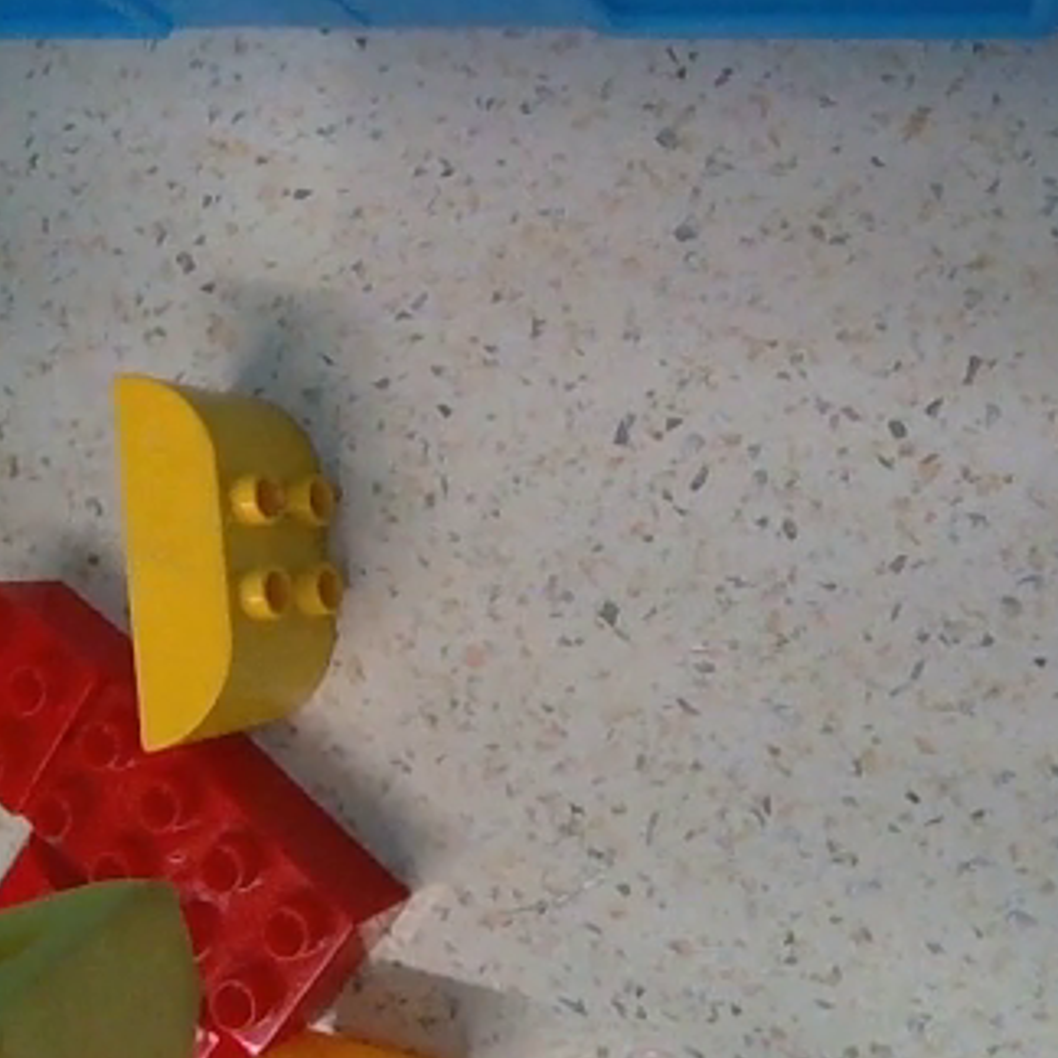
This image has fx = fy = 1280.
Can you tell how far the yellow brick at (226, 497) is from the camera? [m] ~0.211 metres.
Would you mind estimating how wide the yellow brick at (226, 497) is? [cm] ~3.3 centimetres.
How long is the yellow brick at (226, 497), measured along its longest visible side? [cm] ~5.7 centimetres.
